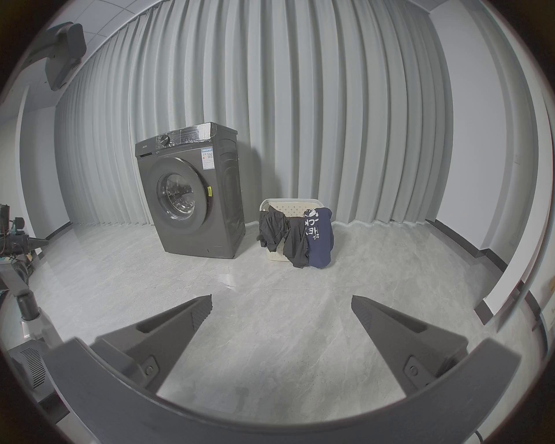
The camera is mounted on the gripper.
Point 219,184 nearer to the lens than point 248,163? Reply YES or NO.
YES
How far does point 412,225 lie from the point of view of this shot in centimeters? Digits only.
135.6
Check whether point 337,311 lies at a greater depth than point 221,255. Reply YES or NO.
NO
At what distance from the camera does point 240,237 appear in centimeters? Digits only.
115.3
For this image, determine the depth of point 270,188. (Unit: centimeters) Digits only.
130.7
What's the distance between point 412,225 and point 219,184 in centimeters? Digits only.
193.5
